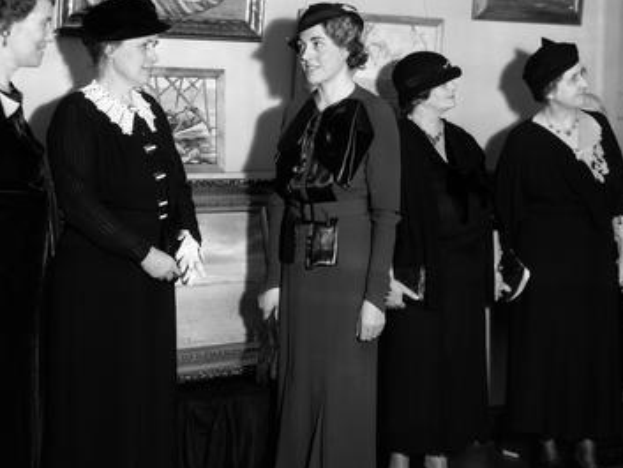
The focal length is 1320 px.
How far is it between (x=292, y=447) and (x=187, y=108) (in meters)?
1.58

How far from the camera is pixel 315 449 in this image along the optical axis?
4722 mm

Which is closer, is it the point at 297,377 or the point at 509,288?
the point at 297,377

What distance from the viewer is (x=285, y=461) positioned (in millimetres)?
4787

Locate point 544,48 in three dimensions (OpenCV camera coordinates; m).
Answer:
(0.99, -0.79, 5.61)

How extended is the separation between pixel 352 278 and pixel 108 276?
0.86 meters

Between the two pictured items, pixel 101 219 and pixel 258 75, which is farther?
pixel 258 75

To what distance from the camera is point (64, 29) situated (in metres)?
5.11

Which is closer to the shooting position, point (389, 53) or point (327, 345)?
point (327, 345)

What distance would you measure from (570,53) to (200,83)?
1.56 meters

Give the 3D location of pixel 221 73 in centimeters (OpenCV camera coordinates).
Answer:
(-38, -68, 562)

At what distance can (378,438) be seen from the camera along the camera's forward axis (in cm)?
538

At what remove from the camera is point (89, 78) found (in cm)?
525

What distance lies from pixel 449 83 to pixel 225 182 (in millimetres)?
1026

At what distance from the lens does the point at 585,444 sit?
5790 mm

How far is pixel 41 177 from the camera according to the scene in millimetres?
3953

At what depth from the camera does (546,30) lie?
6.81 m

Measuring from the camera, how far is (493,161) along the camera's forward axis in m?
6.71

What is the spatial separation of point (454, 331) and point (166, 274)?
144cm

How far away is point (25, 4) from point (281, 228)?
4.52 feet

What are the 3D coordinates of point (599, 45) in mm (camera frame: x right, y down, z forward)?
(1526, -1002, 7022)
